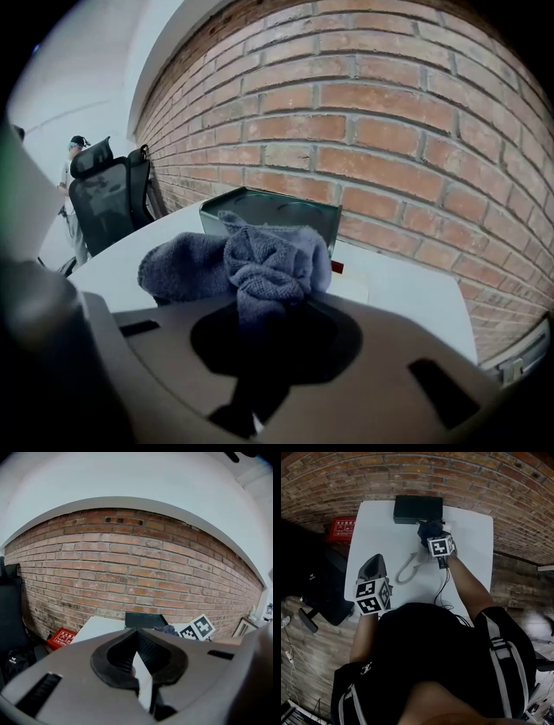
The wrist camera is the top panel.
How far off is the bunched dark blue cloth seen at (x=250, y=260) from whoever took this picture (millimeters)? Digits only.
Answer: 86
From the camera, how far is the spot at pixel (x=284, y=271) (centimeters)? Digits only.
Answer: 7.9
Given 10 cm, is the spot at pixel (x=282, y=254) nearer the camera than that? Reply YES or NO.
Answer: YES
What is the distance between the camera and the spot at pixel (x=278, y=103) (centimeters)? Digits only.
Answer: 21.1
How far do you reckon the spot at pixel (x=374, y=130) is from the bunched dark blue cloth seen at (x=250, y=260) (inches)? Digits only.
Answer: 9.9
